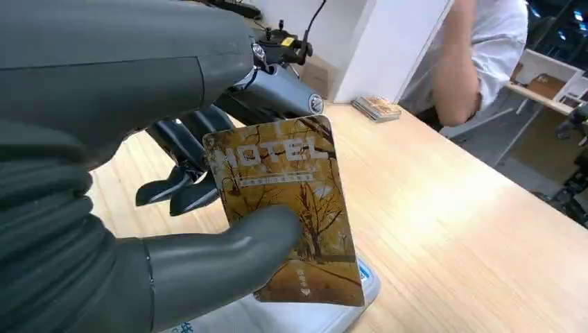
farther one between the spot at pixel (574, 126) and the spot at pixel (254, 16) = the spot at pixel (574, 126)
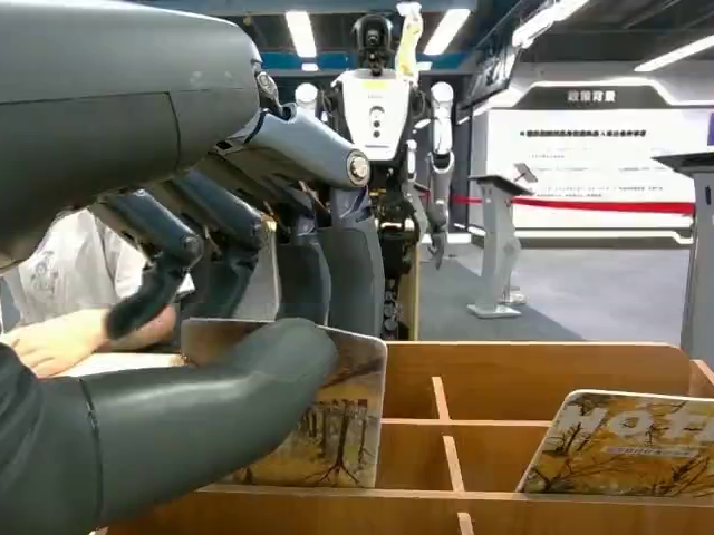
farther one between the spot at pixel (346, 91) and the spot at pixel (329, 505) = the spot at pixel (346, 91)
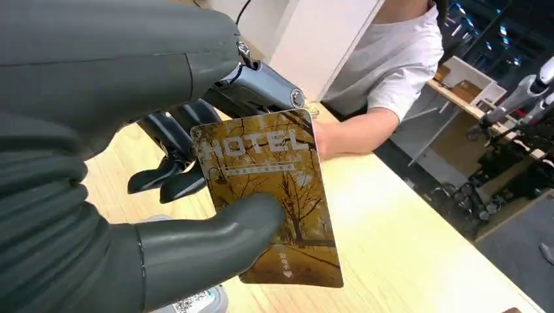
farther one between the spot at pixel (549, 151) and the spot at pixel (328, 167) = the spot at pixel (549, 151)
